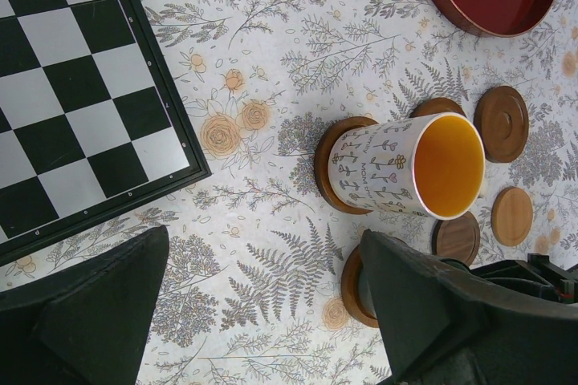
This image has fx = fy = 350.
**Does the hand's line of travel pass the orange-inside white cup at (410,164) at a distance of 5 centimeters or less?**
no

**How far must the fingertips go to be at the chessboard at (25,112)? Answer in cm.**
about 21.5 centimeters

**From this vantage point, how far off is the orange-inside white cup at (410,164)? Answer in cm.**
about 26.1 centimeters

